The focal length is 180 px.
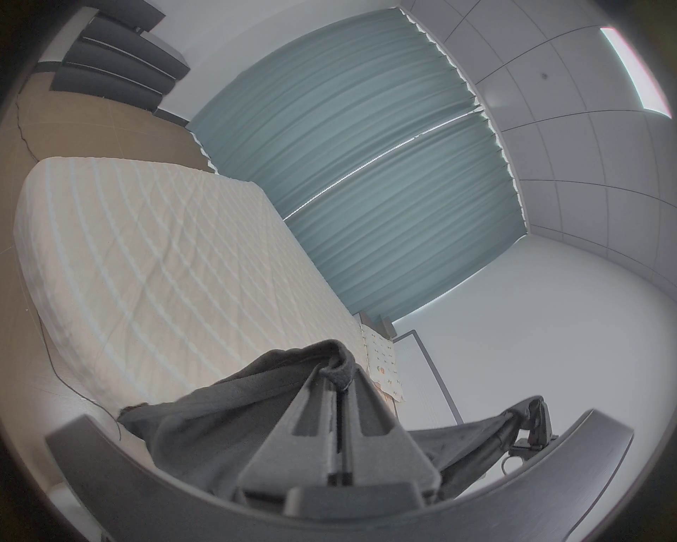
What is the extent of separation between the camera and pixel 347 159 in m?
1.555

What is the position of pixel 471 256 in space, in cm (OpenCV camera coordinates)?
(158.8, -17.3, 186.9)

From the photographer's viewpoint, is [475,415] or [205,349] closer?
[205,349]

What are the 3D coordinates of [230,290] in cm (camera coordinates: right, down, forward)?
(-35.6, 6.5, 55.6)

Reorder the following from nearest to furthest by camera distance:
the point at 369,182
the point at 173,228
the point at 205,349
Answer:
the point at 205,349 → the point at 173,228 → the point at 369,182

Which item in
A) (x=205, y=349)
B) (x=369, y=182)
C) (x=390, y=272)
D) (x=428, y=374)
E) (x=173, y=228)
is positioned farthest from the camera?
(x=390, y=272)

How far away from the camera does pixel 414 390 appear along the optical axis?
1251 millimetres

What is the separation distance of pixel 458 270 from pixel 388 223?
1061 mm

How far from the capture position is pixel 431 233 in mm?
1789

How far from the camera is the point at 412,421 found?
3.384ft

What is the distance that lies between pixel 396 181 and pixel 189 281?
5.853 ft

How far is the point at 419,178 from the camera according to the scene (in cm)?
159.8

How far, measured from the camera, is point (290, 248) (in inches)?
50.31

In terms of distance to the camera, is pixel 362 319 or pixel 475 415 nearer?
pixel 475 415

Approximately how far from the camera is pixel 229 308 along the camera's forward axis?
0.511 meters

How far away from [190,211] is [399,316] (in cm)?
223.0

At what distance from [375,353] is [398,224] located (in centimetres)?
123.7

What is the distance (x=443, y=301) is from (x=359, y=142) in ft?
6.270

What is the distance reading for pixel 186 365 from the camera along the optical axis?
299 millimetres

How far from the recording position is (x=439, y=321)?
5.639 feet

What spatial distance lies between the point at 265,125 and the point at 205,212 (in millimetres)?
1469

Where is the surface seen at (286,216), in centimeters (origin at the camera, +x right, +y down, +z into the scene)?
(-50.9, -54.3, 175.1)
